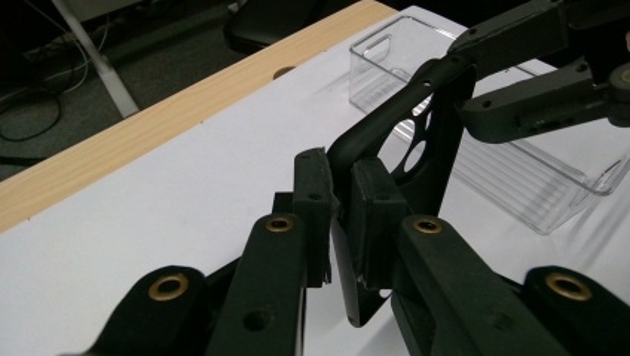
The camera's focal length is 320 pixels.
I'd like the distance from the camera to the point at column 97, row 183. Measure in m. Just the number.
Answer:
0.35
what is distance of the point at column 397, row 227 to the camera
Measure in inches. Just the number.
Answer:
3
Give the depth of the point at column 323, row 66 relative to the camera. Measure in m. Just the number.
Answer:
0.44
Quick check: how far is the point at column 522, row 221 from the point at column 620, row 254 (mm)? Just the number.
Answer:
79
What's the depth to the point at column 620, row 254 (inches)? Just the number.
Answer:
11
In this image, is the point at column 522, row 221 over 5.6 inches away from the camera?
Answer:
yes
